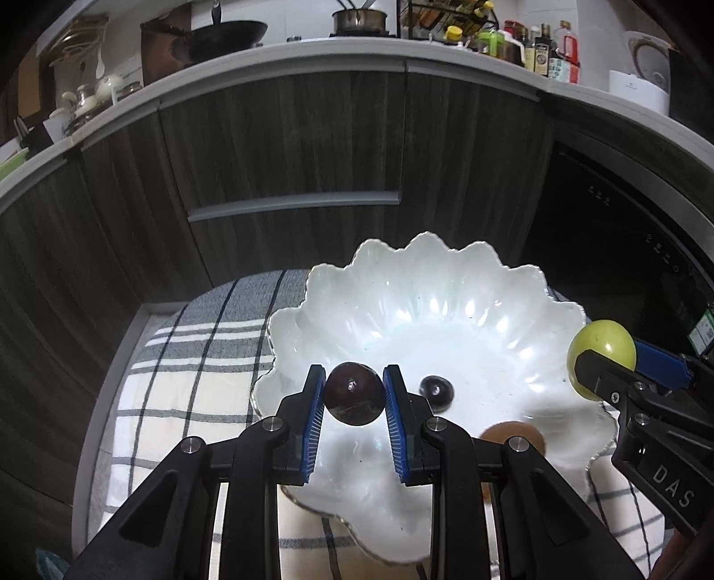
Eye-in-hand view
* **the point at (x=379, y=345) camera range:** 25.6 cm
* **lens-to-point at (x=245, y=151) distance:** 54.5 cm
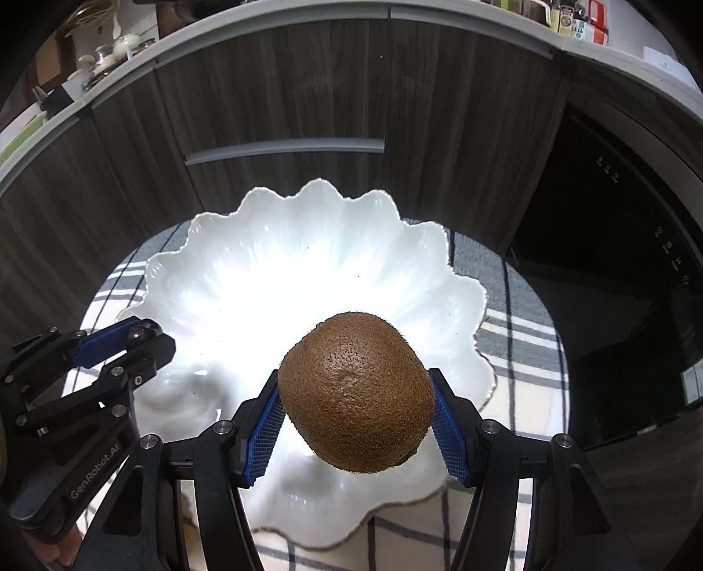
* **the point at (x=314, y=174) camera range:** 65.5 cm
* **lens-to-point at (x=319, y=430) distance:** 7.9 cm
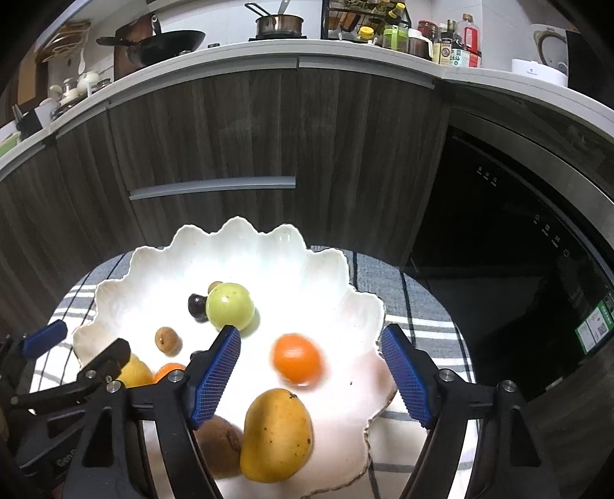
* **the point at (x=383, y=444) camera range:** 15.2 cm
* **lens-to-point at (x=194, y=362) distance:** 8.1 cm
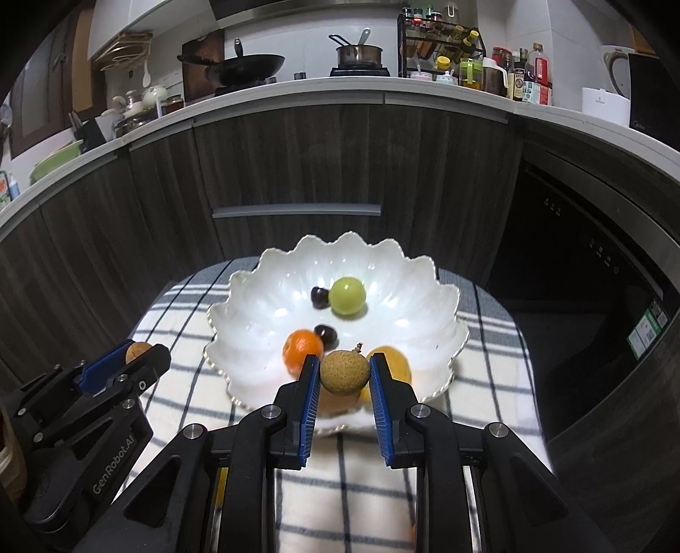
* **the point at (x=354, y=273) camera range:** 38.1 cm
* **lens-to-point at (x=276, y=336) distance:** 32.4 cm
